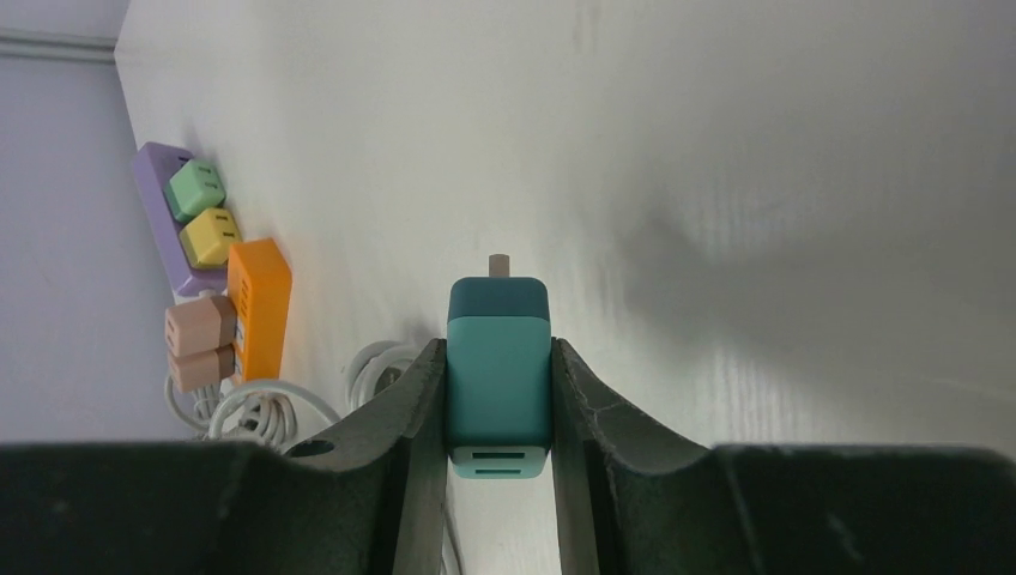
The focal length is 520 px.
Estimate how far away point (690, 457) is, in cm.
6.9
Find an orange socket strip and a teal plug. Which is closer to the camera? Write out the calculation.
Orange socket strip: at (259, 276), depth ~ 38.5 cm
Teal plug: at (499, 310), depth ~ 13.3 cm
Comparison: 13.3 < 38.5
Answer: teal plug
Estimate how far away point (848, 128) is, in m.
0.116
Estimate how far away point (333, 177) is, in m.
0.309
